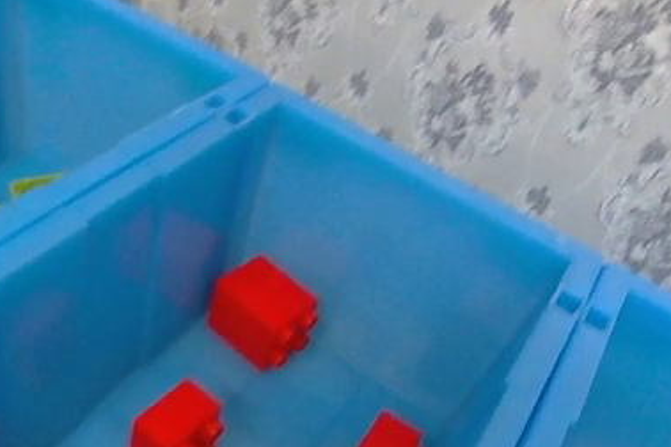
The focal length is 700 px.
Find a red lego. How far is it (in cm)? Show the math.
Pixel: (261, 311)
Endpoints: (234, 346), (290, 277)
Size in pixels = √((290 − 234)² + (346 − 277)²) = 89 px
True size ≈ 4.2 cm
Distance from the camera = focal length × true size / size in pixels = 700 × 4.2 / 89 = 33.0 cm
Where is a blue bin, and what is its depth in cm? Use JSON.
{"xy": [41, 329], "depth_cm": 22.8}
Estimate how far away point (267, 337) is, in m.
0.317
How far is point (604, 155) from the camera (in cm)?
30.8
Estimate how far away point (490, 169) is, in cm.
35.0
